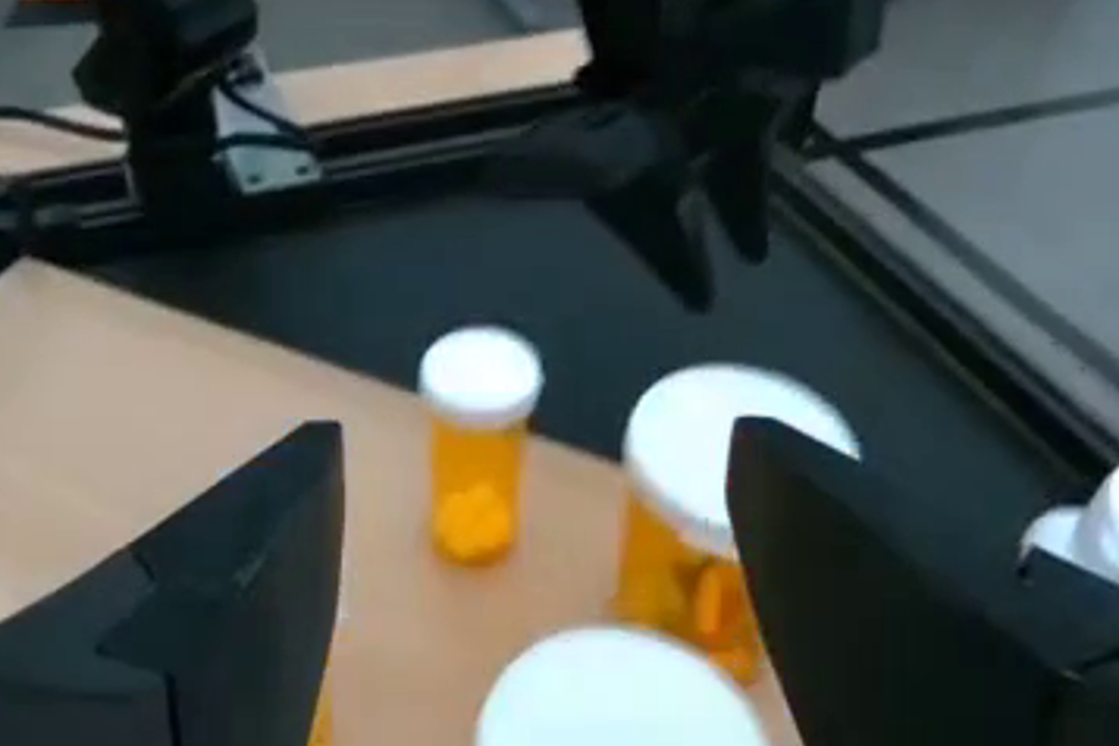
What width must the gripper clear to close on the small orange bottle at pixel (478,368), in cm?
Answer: Approximately 2 cm.
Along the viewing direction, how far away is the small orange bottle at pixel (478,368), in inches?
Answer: The camera is 9 in from the small orange bottle at pixel (478,368).
